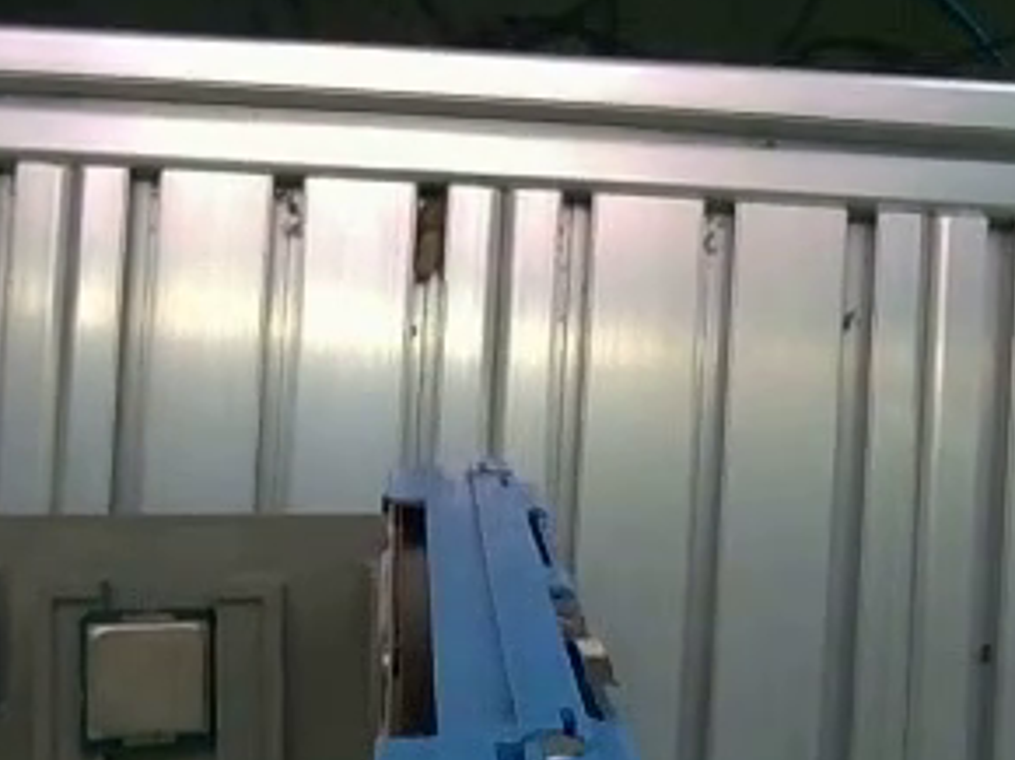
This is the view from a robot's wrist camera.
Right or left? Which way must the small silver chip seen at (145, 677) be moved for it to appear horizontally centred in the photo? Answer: Right.
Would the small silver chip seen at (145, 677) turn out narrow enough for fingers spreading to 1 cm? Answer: No.
